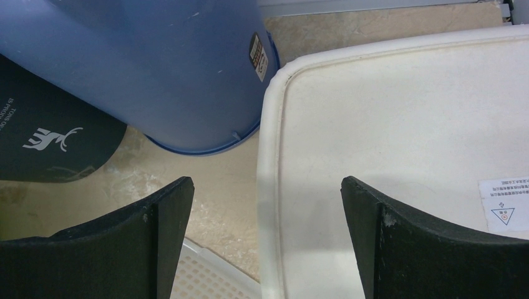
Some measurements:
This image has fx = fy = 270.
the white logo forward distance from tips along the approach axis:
4.9 inches
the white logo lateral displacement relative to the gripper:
Left 9.8 inches
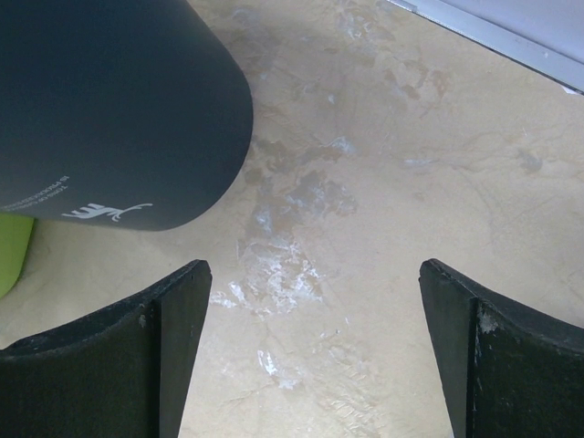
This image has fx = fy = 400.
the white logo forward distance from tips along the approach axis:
4.1 inches
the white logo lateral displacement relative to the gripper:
Left 6.4 inches
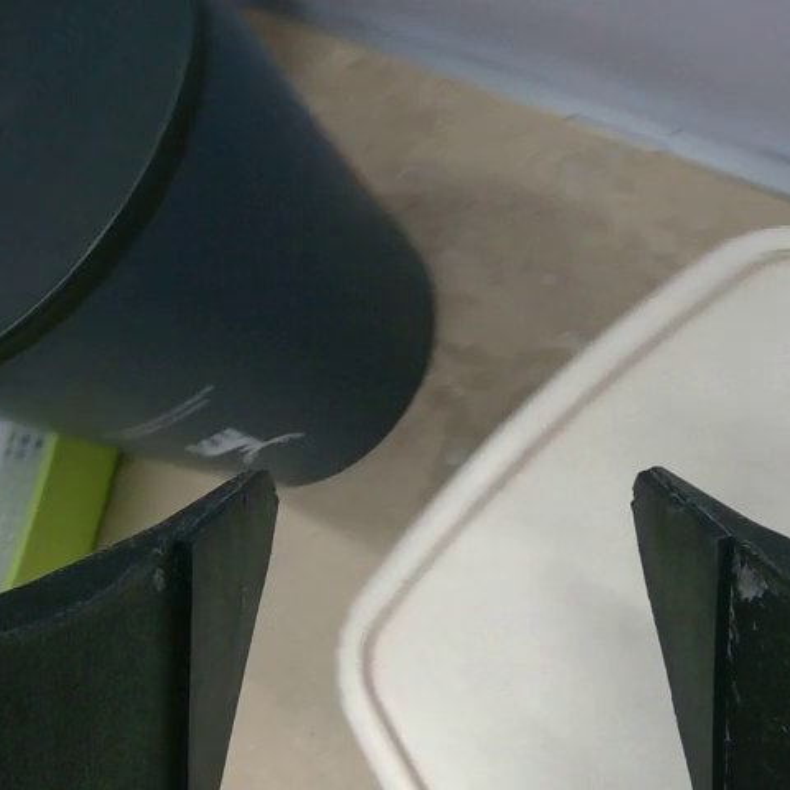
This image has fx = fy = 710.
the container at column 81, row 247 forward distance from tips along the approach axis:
4.4 inches
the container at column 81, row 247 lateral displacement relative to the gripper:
Left 5.1 inches
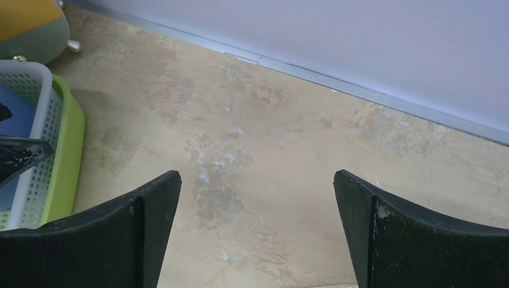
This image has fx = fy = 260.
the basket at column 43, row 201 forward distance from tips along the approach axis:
3.6 inches
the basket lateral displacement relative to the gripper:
Left 12.4 inches
